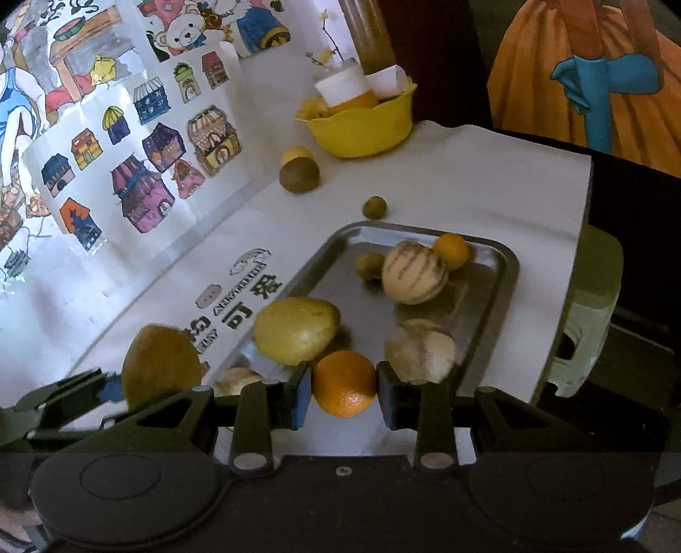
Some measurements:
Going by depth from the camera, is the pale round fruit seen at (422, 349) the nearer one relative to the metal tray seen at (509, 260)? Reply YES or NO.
YES
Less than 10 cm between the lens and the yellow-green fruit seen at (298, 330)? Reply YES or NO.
NO
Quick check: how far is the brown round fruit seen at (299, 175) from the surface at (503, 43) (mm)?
532 mm
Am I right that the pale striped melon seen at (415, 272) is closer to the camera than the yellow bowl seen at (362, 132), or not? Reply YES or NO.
YES
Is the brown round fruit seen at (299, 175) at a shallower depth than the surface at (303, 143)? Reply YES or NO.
YES
